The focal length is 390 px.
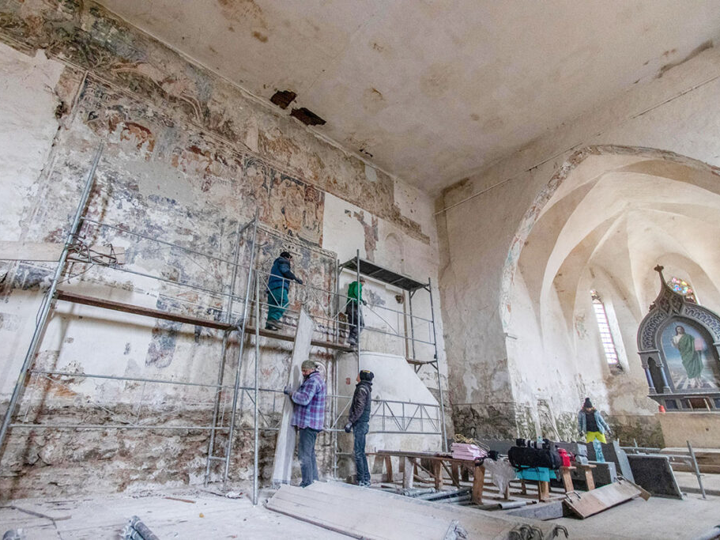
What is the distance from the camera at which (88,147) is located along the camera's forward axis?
4916 millimetres

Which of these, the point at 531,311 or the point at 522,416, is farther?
the point at 531,311

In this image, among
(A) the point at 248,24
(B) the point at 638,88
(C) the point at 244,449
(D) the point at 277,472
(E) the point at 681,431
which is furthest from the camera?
(E) the point at 681,431

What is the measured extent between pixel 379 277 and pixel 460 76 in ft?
13.6

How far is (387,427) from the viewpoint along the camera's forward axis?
20.3 ft

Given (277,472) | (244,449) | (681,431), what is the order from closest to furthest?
(277,472) → (244,449) → (681,431)

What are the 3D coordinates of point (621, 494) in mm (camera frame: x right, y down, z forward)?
(3458, 2974, 5231)

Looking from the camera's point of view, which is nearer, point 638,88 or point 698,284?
point 638,88

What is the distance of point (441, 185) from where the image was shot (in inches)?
406

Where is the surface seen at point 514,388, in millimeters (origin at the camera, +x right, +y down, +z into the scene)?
(3104, 2384, 7887)

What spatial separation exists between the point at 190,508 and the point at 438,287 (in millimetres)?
7247

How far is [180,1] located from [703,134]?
873 centimetres

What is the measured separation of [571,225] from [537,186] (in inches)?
86.4

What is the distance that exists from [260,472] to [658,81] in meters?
9.50

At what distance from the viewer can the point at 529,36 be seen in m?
6.59

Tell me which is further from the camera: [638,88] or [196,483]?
[638,88]

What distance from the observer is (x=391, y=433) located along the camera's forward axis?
233 inches

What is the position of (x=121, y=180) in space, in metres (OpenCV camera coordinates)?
(-3.16, -1.18, 5.06)

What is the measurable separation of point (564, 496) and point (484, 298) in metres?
4.32

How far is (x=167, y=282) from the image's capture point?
5.05m

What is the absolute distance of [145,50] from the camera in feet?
20.0

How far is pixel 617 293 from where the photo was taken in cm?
1416

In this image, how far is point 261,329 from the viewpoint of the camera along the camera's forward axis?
17.9 feet
